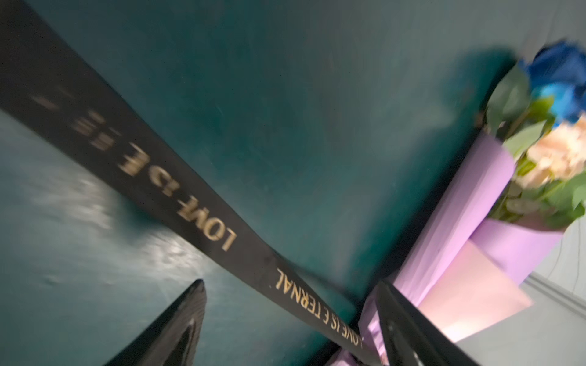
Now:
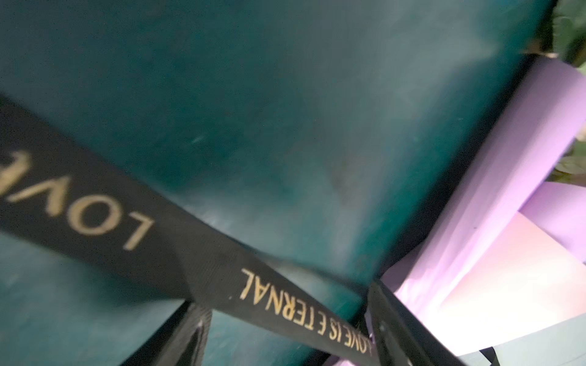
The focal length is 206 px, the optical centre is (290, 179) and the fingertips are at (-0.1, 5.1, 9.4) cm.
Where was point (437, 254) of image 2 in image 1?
[412, 269]
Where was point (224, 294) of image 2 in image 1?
[266, 283]
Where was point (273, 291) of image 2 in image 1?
[295, 287]
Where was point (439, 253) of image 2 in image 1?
[414, 269]
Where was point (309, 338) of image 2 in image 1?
[318, 324]
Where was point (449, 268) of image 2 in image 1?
[421, 281]
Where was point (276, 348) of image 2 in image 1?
[286, 343]
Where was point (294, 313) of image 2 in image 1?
[308, 304]
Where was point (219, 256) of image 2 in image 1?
[265, 258]
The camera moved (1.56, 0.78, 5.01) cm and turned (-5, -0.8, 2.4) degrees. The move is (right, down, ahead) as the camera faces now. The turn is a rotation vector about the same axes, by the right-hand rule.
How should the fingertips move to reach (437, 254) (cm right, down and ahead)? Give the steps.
Match in image 1: (412, 269)
Lens distortion: small
Without the rotation = (412, 269) rotated by (5, 0.8, -2.4) degrees = (415, 244)
Parallax in x = 415 - 437 = -22 px
Pixels from centre = 415 - 290 = 125 px
Depth = (focal length × move right - pixels from centre × move ahead) / parallax = (206 × 1.56 - 125 × 5.01) / (-22) = (321.36 - 626.25) / (-22) = -304.89 / (-22) = 13.9 cm
Right of the camera ≈ 10.0 cm
Down from the camera ≈ 4.7 cm
From the fingertips = (right, down, depth) - fingertips = (10.0, 4.7, 13.9) - (-0.1, 5.1, 9.4) = (10.1, -0.4, 4.5) cm
Is that point where the fingertips would close? no
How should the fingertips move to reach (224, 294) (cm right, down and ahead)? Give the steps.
Match in image 1: (266, 283)
Lens distortion: small
Without the rotation = (266, 283) rotated by (5, 0.8, -2.4) degrees = (274, 262)
Parallax in x = 274 - 224 = 50 px
Pixels from centre = 274 - 290 = -16 px
Depth = (focal length × move right - pixels from centre × move ahead) / parallax = (206 × 1.56 - (-16) × 5.01) / 50 = (321.36 - (-80.16)) / 50 = 401.52 / 50 = 8.0 cm
Right of the camera ≈ -2.6 cm
Down from the camera ≈ 4.2 cm
From the fingertips = (right, down, depth) - fingertips = (-2.6, 4.2, 8.0) - (-0.1, 5.1, 9.4) = (-2.5, -0.9, -1.4) cm
Is that point where the fingertips would close? maybe
